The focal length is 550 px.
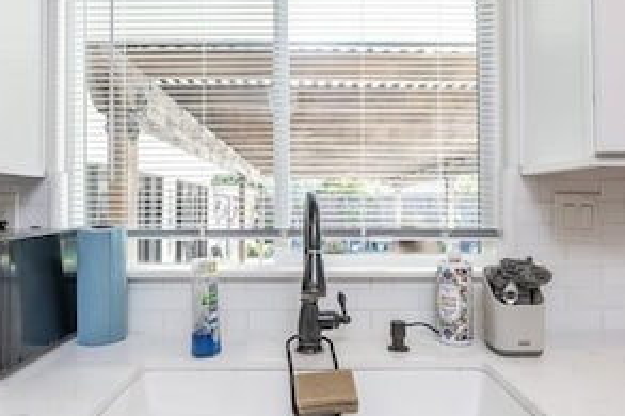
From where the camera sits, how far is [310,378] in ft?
3.88

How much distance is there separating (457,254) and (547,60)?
0.54m

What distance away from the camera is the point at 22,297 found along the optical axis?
47.1 inches

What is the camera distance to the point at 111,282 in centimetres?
138

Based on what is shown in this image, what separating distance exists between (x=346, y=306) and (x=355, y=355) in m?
0.18

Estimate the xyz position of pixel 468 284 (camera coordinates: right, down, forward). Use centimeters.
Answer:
(39, 19, 140)

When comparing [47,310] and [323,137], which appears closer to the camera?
[47,310]

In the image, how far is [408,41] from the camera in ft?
5.26

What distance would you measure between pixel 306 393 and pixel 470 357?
0.42 m

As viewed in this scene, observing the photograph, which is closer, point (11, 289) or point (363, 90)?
point (11, 289)

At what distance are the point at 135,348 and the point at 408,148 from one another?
0.92m

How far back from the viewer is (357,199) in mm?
1595

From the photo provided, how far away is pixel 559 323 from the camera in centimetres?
153

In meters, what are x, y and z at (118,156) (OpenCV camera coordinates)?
(-0.57, -0.15, 1.59)

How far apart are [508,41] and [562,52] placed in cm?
27

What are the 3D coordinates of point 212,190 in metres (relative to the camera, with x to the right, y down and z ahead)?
(-0.30, -0.05, 1.60)

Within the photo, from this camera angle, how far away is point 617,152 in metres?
1.19

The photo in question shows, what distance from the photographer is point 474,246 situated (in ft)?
5.24

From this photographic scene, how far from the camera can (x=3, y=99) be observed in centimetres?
130

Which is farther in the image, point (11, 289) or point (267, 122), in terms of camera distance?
point (267, 122)

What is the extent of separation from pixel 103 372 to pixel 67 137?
728 mm
